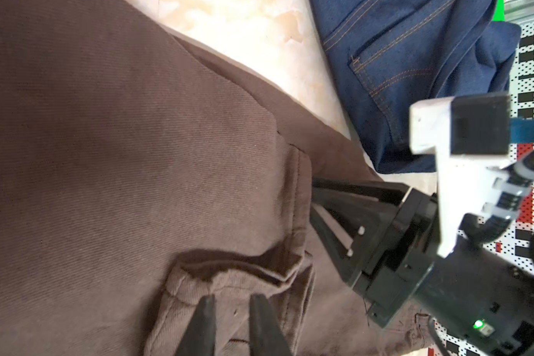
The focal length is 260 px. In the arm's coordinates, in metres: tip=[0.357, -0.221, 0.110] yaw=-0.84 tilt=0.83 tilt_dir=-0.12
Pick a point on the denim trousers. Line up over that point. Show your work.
Denim trousers: at (413, 41)
Going straight down, the gripper lands at: (151, 258)
Error right in the image ≈ 0.263 m
Error up in the image ≈ 0.177 m
Image right, in the arm's axes = (cos(yaw), sin(yaw)) = (cos(-0.84), sin(-0.84)) = (0.667, -0.745)
Image up, in the arm's axes = (-sin(yaw), cos(yaw)) = (0.745, 0.667)
Move = error right · image right + error up · image up = 0.263 · (0.667, -0.745) + 0.177 · (0.745, 0.667) = (0.307, -0.078) m
Goal = tip + move = (0.357, -0.221) + (0.307, -0.078) = (0.664, -0.299) m
Distance to move = √(0.307² + (-0.078)²) = 0.317 m
Lined up before moving (within 0.02 m)? 0.317 ≥ 0.02, so no
